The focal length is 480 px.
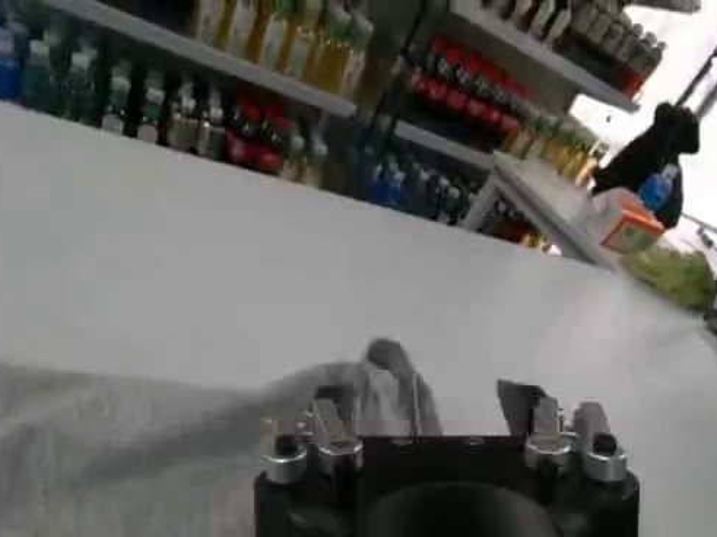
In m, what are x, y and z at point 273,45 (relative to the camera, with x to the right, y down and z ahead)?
(-0.203, -0.542, 1.198)

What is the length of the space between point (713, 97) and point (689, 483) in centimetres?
315.3

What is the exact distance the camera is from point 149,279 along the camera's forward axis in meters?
0.36

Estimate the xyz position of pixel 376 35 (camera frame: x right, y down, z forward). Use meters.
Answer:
(0.049, -0.614, 1.275)

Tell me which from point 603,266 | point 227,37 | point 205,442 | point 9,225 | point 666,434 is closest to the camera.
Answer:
point 205,442

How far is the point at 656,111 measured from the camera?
4.570 feet

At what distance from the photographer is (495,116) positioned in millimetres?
1479

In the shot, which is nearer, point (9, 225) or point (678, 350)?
point (9, 225)

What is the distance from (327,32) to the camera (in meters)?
1.23

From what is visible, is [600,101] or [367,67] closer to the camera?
[367,67]

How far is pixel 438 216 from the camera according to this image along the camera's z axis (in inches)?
64.14

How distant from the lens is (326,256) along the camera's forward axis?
1.606 ft

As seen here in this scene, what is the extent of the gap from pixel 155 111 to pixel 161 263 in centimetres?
97.1

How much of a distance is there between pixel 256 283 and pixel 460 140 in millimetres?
1241

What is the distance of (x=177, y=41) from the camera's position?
1.12 metres

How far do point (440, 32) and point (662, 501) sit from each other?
1494 mm

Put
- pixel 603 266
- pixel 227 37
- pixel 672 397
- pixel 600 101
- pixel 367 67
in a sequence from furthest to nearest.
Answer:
pixel 600 101 > pixel 367 67 > pixel 227 37 > pixel 603 266 > pixel 672 397

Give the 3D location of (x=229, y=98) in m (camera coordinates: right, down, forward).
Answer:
(-0.349, -0.467, 1.363)

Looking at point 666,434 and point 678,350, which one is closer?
point 666,434

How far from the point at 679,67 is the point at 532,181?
1.67 meters

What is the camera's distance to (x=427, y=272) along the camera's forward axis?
552 mm

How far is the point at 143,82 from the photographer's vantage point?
1268mm

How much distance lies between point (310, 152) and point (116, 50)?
0.54 meters
